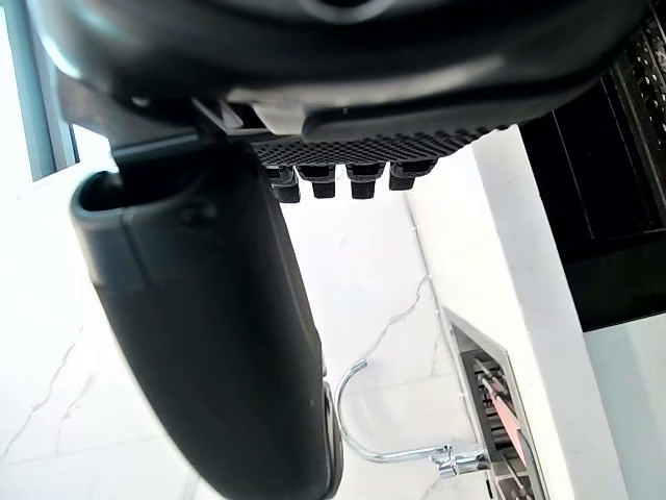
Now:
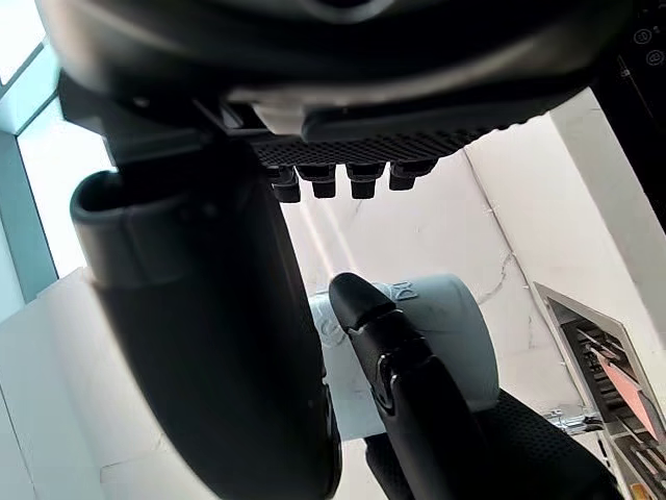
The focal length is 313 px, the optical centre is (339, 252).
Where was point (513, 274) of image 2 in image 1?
[426, 297]
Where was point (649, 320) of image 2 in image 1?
[530, 346]
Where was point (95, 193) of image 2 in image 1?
on the gripper
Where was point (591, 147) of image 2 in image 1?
[494, 144]
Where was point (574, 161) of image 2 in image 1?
[475, 157]
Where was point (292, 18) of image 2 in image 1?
on the gripper
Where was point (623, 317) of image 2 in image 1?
[508, 344]
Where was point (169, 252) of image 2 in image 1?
on the gripper
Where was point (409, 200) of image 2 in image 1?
[339, 206]
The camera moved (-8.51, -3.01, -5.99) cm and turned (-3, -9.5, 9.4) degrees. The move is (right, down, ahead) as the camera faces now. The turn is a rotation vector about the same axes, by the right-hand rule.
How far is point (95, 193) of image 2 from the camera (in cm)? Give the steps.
Match in image 1: it moves with the camera, so can't triangulate
Estimated depth ≈ 4.5 cm
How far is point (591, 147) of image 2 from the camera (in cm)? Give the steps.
Match in image 1: (494, 144)
Lens distortion: small
Without the rotation = (494, 144) rotated by (3, 9.5, -9.4) degrees = (545, 82)
Shift in y = 82 - 147 = -65 px
Pixels from centre = 82 - 252 = -170 px
Depth = (focal length * move down - pixels from centre * move ahead) / shift = (313 * (-3.01) - (-170) * (-5.99)) / (-65) = (-942.13 - 1018.3) / (-65) = -1960.43 / (-65) = 30.2 cm
